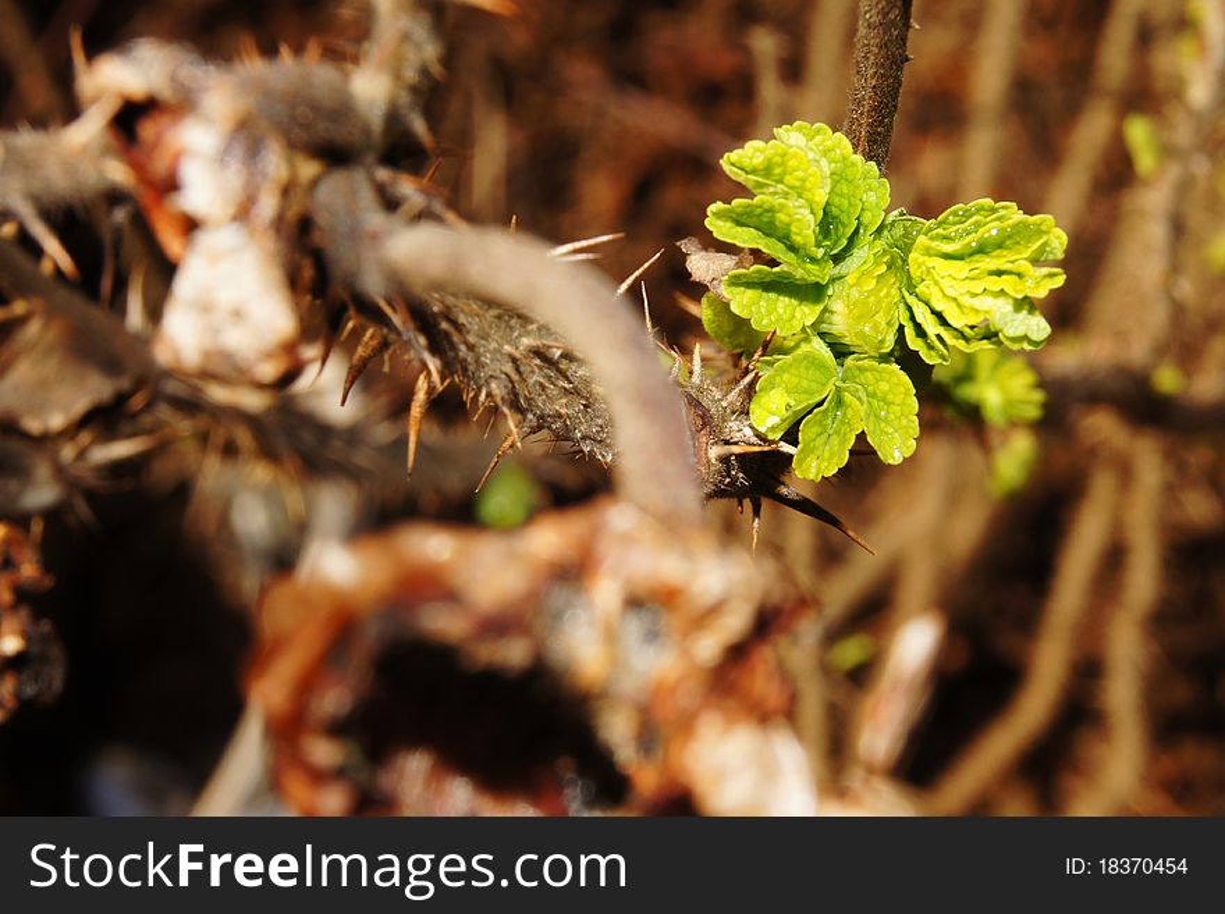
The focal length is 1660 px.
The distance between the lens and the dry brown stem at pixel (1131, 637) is 22.5 cm.
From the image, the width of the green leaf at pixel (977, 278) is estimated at 1.0 cm.
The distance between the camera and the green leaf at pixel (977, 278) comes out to 10.4 cm.
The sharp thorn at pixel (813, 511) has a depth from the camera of 10.6 cm.
